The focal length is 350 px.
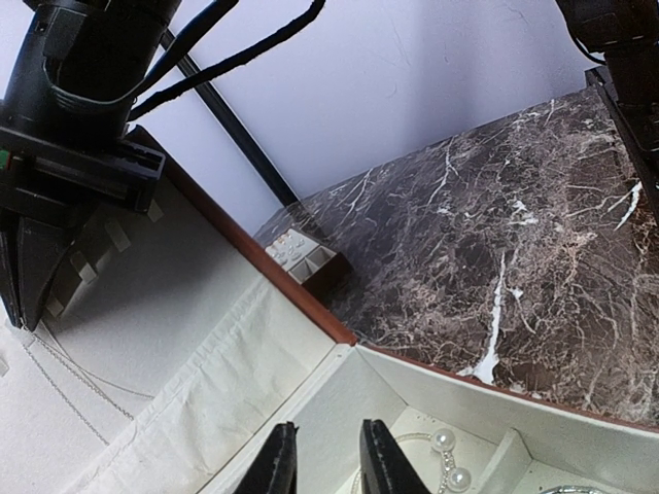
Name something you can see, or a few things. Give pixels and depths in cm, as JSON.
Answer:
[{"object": "box", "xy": [258, 250], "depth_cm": 18.2}]

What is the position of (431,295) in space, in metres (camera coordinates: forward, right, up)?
(0.258, 0.085, -0.036)

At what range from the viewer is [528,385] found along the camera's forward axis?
150 mm

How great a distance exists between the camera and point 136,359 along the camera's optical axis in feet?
0.511

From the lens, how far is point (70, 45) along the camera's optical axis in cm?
8.2

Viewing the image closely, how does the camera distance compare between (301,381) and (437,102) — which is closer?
(301,381)

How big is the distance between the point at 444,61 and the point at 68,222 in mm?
580

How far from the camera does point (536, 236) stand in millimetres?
229

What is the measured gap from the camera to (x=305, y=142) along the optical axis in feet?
2.556

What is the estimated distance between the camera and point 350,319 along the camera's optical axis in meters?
0.302

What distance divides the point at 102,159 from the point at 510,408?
0.532 feet

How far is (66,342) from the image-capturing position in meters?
0.143

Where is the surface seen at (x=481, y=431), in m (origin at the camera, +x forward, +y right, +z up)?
(0.135, 0.073, -0.083)

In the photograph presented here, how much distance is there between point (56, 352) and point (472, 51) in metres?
0.619

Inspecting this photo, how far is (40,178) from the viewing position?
0.097 meters

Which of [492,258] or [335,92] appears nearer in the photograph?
[492,258]

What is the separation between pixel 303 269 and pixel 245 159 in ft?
1.803
